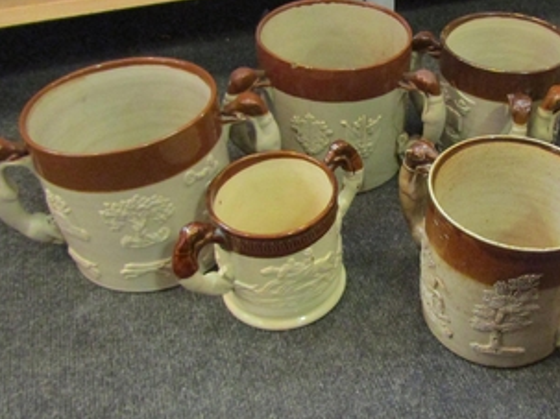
From the viewpoint of this photo, the spot at (x=113, y=355) is 0.868 m away.
The depth of the brown glazed rim band near (x=128, y=157) is 0.808 m.
The distance from the camera to the spot at (x=239, y=104) is 0.895 m.
The range from the camera to the spot at (x=176, y=311) is 0.904 m.
Measured point to point, the spot at (x=113, y=355) and the brown glazed rim band near (x=128, y=157) are 0.188 m apart.
distance from the spot at (x=48, y=272) to the spot at (x=176, y=311) is roughly 0.141 m
The distance between the lens and the spot at (x=48, y=272) is 0.941 m.
